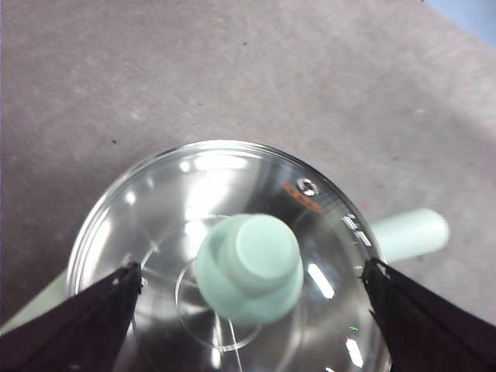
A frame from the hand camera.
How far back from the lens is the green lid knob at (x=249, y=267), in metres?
Maybe 0.135 meters.
